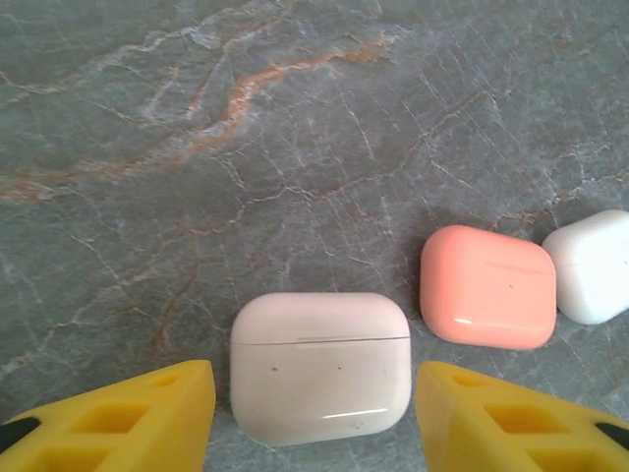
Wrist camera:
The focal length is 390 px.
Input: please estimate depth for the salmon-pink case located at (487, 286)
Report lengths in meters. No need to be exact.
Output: It's roughly 0.14 m from the lens.
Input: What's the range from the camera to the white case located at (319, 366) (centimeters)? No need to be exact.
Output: Maybe 11 cm.
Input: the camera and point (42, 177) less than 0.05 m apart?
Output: No
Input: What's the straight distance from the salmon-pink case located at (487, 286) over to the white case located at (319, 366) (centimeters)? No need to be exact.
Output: Looks like 7 cm.
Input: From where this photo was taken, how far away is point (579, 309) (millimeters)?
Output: It's about 165 mm away.
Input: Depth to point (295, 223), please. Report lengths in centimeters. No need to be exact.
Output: 14 cm.
